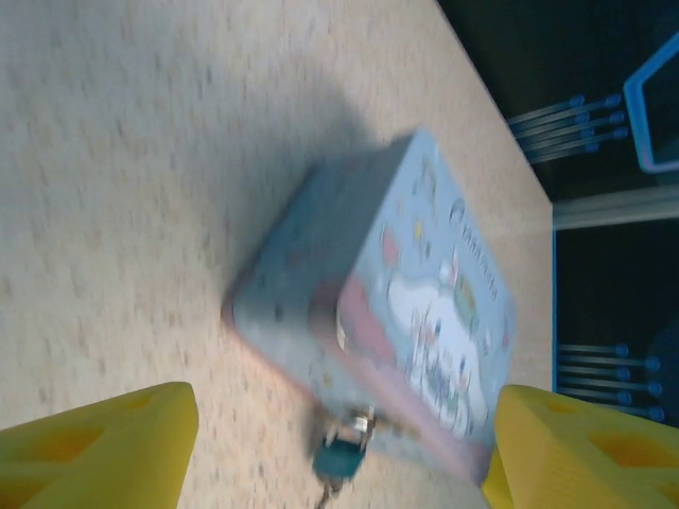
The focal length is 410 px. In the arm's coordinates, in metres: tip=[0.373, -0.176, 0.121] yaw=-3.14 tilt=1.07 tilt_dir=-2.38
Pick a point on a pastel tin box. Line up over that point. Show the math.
Pastel tin box: at (373, 296)
Where the gripper would land: (120, 370)
Error right in the image ≈ 0.063 m
Error up in the image ≈ 0.030 m
Image right, in the arm's axes = (cos(yaw), sin(yaw)) = (cos(-3.14), sin(-3.14)) = (-1.000, -0.002)
Image up, in the arm's axes = (-sin(yaw), cos(yaw)) = (0.002, -1.000)
Move = error right × image right + error up × image up = 0.063 × (-1.000, -0.002) + 0.030 × (0.002, -1.000) = (-0.063, -0.030) m
Target = tip + move = (0.373, -0.176) + (-0.063, -0.030) = (0.310, -0.206) m
Length of the move = √((-0.063)² + (-0.030)²) = 0.070 m
Lined up before moving (within 0.02 m)? 0.070 ≥ 0.02, so no
